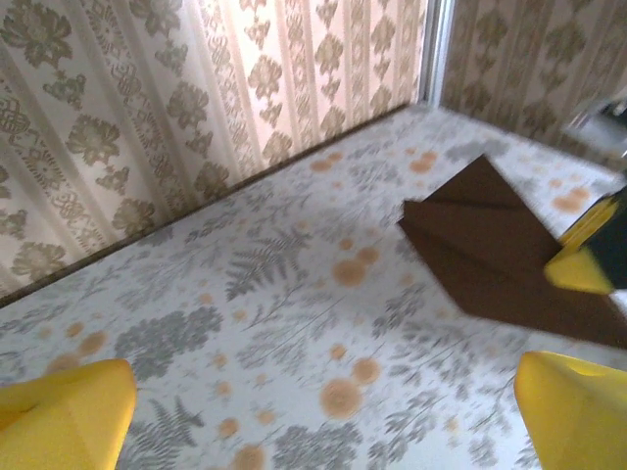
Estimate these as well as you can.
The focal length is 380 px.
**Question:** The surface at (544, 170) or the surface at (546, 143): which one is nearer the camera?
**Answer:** The surface at (544, 170).

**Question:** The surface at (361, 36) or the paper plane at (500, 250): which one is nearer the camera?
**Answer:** The paper plane at (500, 250).

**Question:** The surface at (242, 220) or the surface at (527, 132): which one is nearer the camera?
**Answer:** The surface at (242, 220).

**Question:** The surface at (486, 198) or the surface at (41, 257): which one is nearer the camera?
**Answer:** The surface at (486, 198).

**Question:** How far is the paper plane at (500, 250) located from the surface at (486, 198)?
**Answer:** 41 millimeters.

